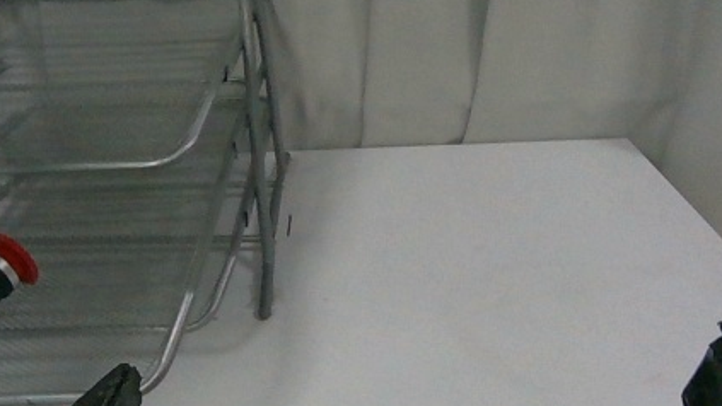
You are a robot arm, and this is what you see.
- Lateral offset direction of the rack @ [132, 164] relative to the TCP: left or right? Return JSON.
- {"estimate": "left"}
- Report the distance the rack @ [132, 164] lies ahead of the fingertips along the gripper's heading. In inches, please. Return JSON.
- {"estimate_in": 11.0}
